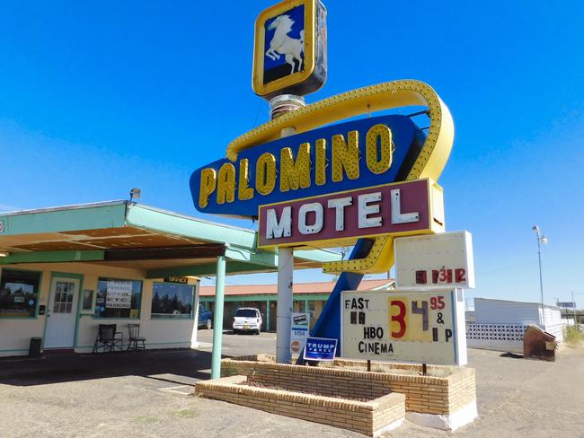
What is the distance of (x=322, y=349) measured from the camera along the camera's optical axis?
9617mm

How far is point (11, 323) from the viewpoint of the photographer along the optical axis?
14.5m

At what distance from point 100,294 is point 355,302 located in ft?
38.6

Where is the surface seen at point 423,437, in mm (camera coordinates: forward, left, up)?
(7070, -2056, -3418)

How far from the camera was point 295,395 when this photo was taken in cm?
797

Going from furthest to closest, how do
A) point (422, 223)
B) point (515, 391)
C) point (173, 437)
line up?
point (515, 391) → point (422, 223) → point (173, 437)

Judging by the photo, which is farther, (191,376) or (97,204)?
(191,376)

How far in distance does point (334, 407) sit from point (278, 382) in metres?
2.46

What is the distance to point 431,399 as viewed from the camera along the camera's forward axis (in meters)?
7.78

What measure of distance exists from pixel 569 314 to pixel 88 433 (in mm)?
72563

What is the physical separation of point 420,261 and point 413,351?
160 cm

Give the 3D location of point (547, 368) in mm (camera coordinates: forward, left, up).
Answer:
(17141, -9682, -5666)

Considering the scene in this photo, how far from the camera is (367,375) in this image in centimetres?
857

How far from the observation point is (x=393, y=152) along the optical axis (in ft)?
30.2

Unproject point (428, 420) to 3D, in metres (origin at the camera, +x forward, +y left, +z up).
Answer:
(7.71, -2.32, -3.44)

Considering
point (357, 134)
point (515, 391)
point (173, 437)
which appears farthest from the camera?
point (515, 391)

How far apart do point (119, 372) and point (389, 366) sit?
726 cm

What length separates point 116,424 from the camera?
7.02 meters

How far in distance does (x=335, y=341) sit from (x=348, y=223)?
2.53 m

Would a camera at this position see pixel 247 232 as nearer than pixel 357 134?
No

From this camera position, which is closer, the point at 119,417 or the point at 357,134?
the point at 119,417

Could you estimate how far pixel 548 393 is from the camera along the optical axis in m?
11.7

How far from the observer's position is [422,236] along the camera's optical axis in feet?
27.4
